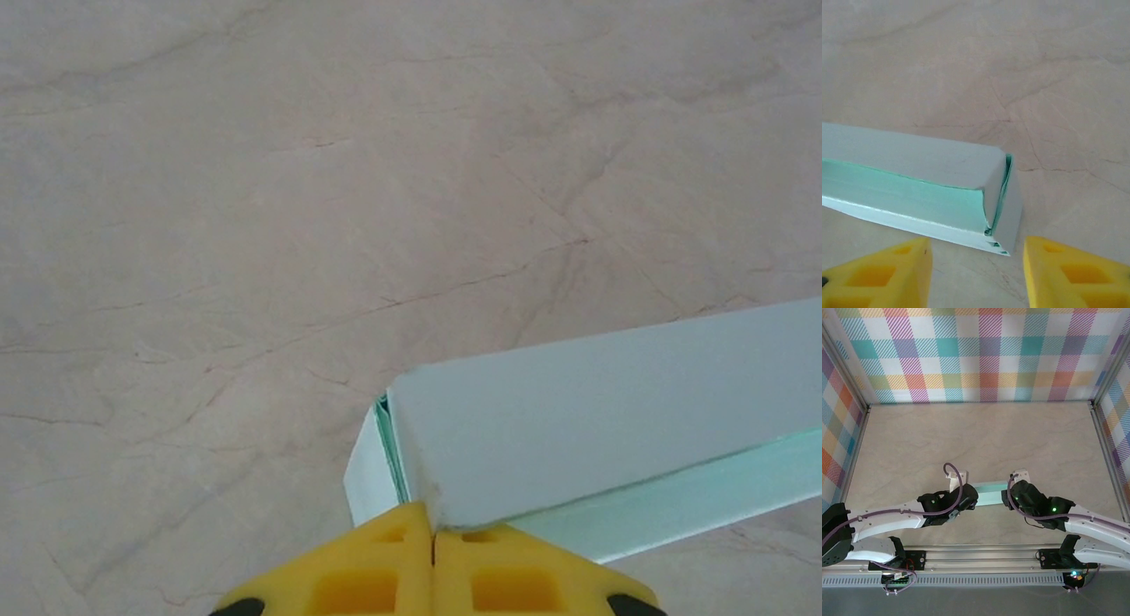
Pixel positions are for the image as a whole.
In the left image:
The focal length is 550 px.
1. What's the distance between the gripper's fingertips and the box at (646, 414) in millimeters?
about 45 millimetres
